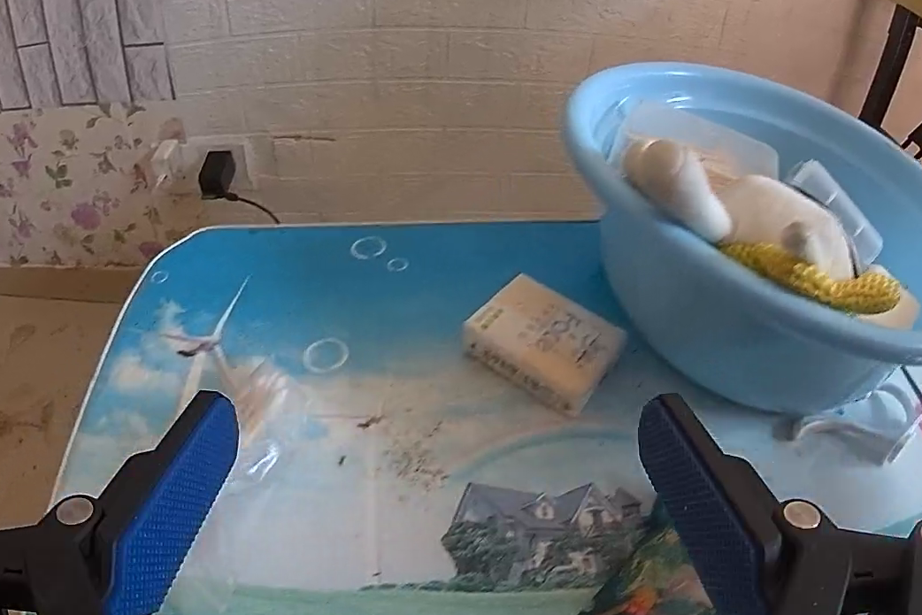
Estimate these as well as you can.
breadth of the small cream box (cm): 6
